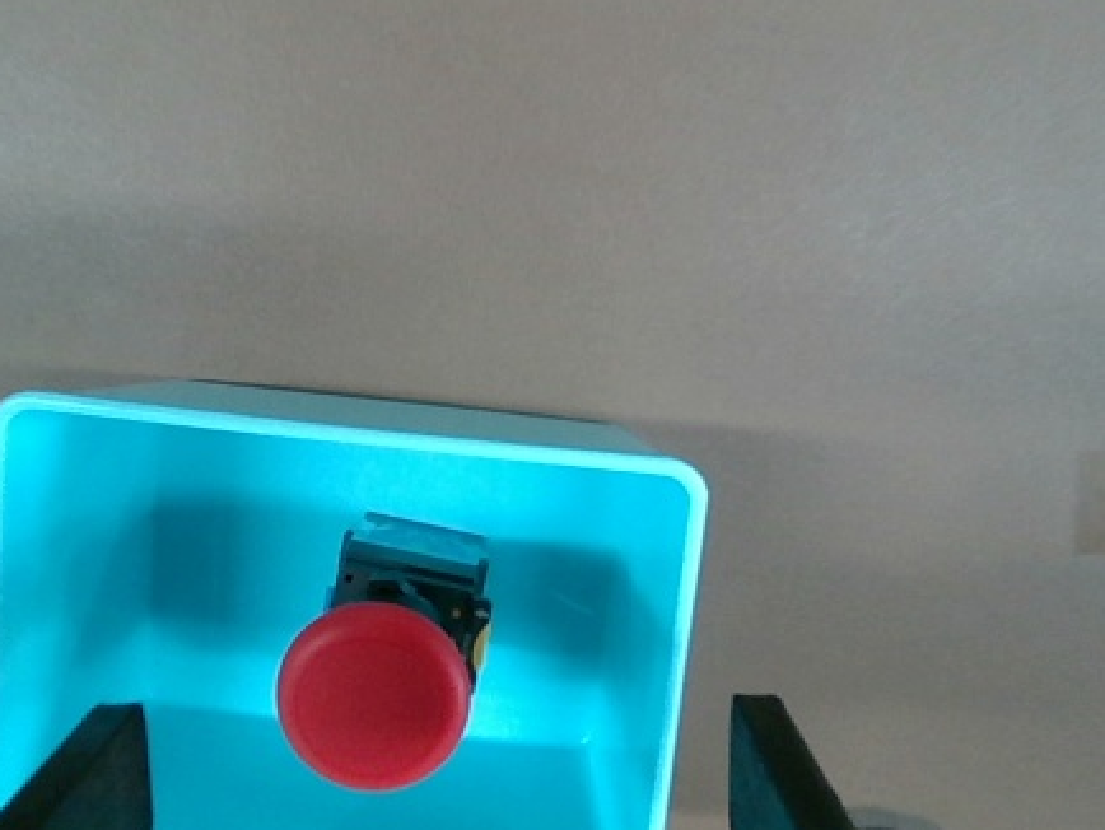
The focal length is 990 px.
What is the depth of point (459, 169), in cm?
25.5
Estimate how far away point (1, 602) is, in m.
0.197
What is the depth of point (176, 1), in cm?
25.1
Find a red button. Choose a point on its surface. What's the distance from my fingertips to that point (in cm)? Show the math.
Where the fingertips would meet: pixel (445, 722), depth: about 16.4 cm
Red button: pixel (373, 681), depth: about 18.8 cm
Forward = object depth - fingertip depth = 18.8 - 16.4 = 2.4 cm
Right of the fingertips: about -1.5 cm
Down from the fingertips: about 0.1 cm
Distance = sqrt(forward^2 + right^2 + down^2) = sqrt(2.4^2 + (-1.5)^2 + 0.1^2) = 2.8 cm
